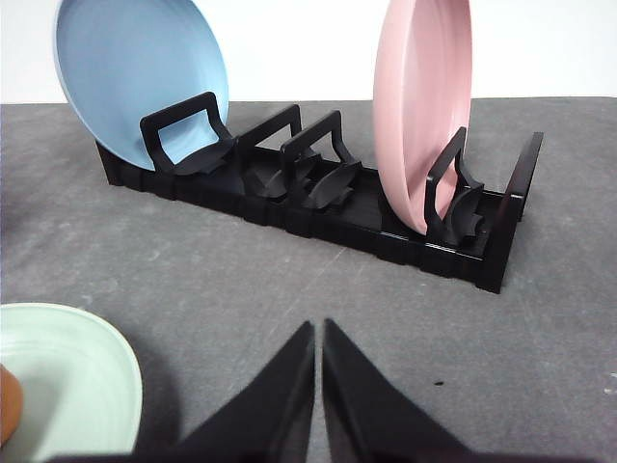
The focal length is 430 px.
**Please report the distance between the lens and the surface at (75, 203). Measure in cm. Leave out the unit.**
43.8

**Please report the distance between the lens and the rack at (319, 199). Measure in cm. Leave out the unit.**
39.1

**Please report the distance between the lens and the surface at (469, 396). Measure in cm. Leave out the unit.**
24.1

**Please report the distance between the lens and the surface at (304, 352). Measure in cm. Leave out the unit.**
10.4

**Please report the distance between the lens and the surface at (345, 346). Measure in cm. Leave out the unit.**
10.7

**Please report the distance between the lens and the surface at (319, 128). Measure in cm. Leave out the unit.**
39.7

